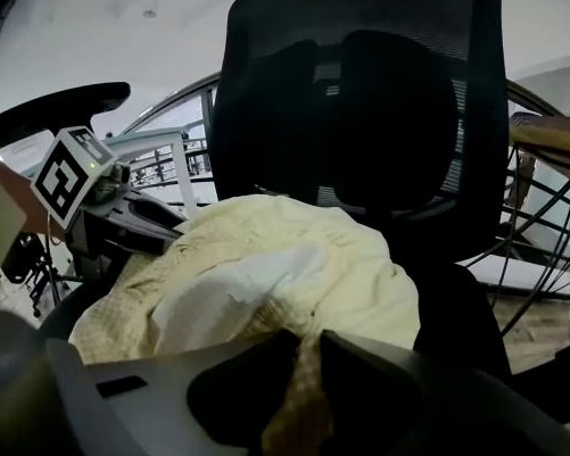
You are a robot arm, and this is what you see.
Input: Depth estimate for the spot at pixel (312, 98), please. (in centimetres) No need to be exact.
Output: Roughly 22 cm
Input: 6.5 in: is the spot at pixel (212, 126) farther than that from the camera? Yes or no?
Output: Yes
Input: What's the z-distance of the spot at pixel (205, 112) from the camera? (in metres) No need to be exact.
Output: Roughly 0.90 m
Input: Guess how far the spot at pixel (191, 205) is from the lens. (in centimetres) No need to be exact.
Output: Roughly 102 cm
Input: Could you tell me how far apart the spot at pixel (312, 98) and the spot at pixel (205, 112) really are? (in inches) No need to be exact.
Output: Roughly 39 in
